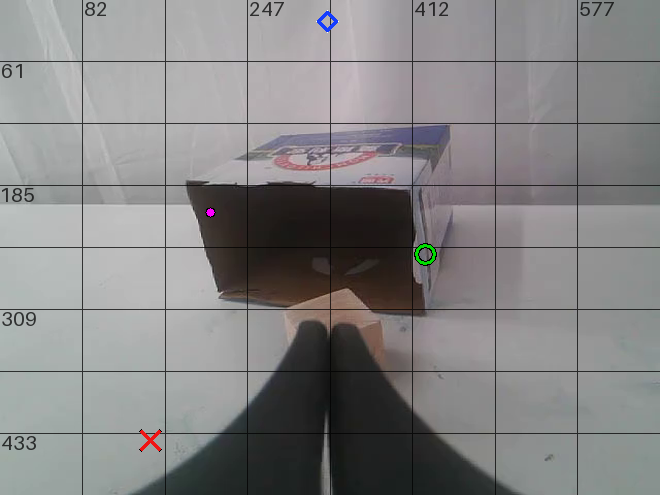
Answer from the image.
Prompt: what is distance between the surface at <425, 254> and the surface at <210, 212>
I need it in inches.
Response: 8.9

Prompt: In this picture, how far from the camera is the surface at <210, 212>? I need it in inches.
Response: 21.0

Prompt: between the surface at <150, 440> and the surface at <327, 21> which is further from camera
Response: surface at <327, 21>

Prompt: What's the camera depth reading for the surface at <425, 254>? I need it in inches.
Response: 18.8

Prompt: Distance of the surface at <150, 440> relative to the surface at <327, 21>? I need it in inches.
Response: 23.4

